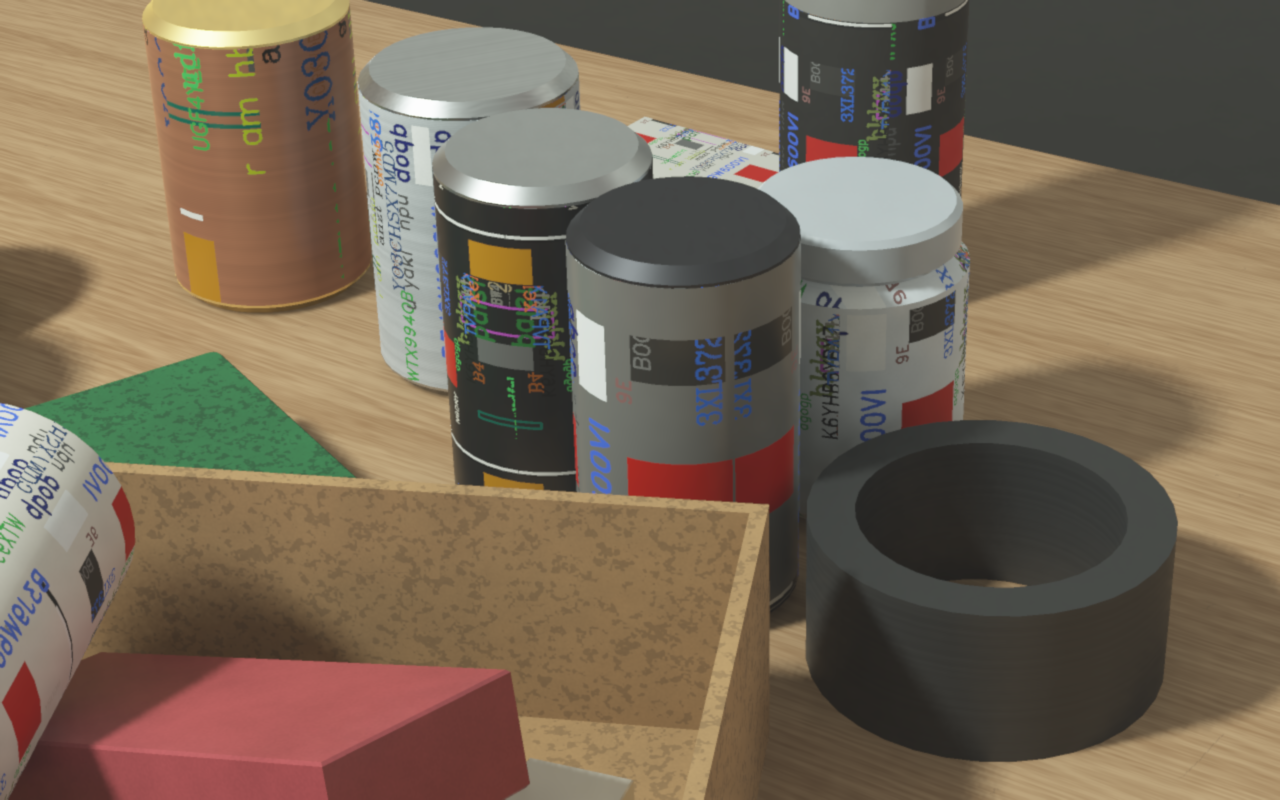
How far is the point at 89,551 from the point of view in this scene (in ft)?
2.058

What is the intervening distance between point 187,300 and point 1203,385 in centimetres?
37.1

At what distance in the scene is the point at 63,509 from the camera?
0.624 meters

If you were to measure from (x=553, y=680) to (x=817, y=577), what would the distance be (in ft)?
0.258

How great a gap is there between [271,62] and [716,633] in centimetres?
30.7

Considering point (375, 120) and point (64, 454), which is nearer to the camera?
point (64, 454)

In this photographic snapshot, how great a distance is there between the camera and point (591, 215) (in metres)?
0.709

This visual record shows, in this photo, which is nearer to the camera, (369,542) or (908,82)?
(369,542)

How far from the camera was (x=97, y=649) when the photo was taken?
0.717m

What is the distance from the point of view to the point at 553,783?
632mm

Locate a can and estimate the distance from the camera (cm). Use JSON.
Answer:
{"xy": [259, 149], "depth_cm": 89.2}

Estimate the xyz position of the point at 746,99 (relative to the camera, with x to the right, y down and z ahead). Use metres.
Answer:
(0.046, -0.130, 1.091)

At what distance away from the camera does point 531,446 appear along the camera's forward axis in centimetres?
76.6

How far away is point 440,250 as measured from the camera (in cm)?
75.8

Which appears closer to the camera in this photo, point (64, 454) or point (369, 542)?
point (64, 454)

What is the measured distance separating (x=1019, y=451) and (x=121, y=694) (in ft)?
0.883

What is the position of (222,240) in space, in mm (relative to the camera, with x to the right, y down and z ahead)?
(-151, -58, 911)

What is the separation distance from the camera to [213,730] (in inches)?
23.27
